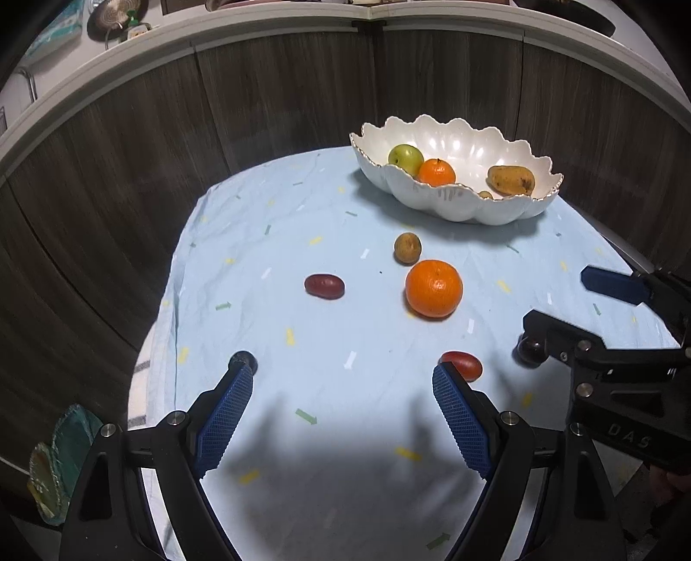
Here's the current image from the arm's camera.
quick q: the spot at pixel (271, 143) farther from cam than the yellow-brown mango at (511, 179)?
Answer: Yes
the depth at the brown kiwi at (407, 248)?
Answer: 22.8 cm
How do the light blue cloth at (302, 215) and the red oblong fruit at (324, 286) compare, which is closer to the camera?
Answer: The red oblong fruit
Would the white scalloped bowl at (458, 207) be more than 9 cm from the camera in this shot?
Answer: Yes
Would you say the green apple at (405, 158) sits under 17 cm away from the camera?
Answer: No
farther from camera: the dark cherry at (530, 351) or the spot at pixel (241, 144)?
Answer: The spot at pixel (241, 144)
